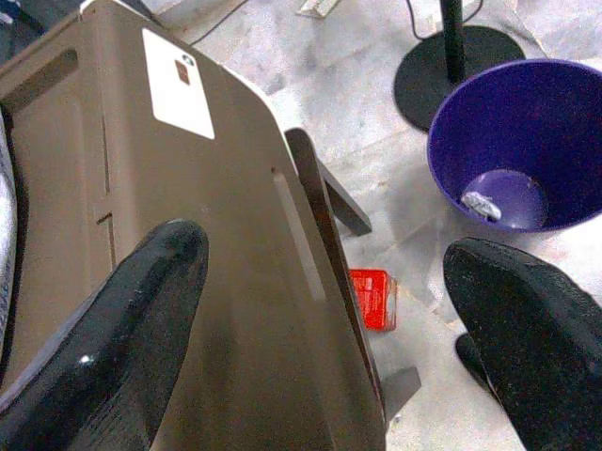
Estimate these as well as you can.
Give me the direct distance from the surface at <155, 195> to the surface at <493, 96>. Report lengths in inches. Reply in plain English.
In the real scene, the surface at <155, 195> and the surface at <493, 96> are separated by 23.4 inches, point to point.

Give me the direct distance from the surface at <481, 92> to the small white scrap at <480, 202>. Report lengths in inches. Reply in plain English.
In the real scene, the surface at <481, 92> and the small white scrap at <480, 202> are separated by 9.1 inches, point to point.

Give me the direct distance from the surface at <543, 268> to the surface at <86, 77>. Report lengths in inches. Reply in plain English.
In the real scene, the surface at <543, 268> and the surface at <86, 77> are separated by 11.5 inches, point to point.

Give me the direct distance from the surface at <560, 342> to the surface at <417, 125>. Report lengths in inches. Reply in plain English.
In the real scene, the surface at <560, 342> and the surface at <417, 125> are separated by 35.6 inches, point to point.

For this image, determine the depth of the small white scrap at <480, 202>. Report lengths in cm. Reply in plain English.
The small white scrap at <480, 202> appears at a camera distance of 75.8 centimetres.

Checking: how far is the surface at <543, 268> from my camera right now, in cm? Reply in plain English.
Relative to the camera, the surface at <543, 268> sits at a depth of 7.4 centimetres.

